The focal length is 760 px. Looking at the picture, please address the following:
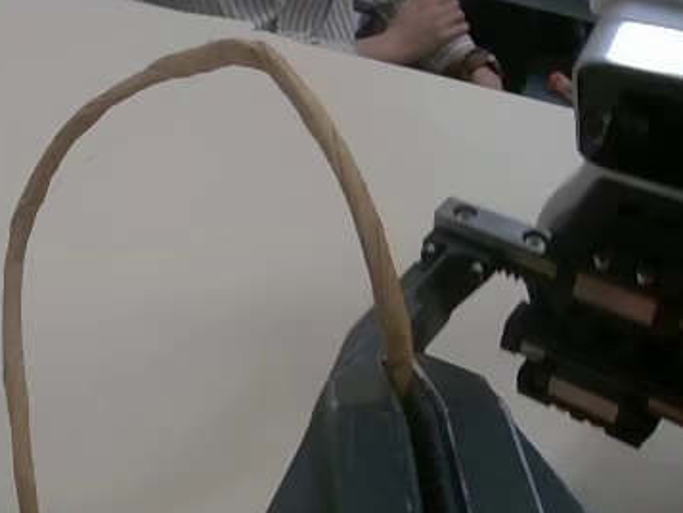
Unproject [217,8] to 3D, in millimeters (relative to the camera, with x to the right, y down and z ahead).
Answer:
(-168, -328, 1030)

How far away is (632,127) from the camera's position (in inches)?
6.15

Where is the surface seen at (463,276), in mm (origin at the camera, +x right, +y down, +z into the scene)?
(30, 5, 194)

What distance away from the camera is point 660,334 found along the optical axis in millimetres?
172

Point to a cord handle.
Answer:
(203, 58)

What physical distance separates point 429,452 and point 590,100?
0.11 meters

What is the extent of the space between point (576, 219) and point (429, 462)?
0.391 feet

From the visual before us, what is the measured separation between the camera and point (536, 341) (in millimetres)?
193

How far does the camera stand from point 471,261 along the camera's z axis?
19.1 cm

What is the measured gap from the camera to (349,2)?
3.501ft

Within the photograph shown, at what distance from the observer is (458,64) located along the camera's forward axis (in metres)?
1.03

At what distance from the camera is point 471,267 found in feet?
0.63

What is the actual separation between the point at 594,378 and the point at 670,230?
0.04 meters

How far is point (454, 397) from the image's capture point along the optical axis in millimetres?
77
